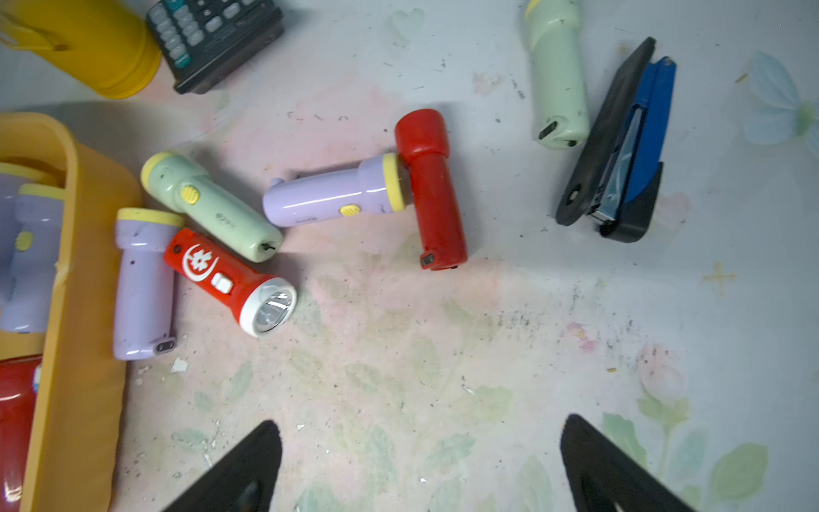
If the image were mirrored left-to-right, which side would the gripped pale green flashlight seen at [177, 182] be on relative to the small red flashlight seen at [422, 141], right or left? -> right
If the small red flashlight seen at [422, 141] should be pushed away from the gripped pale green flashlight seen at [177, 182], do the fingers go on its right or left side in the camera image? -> left
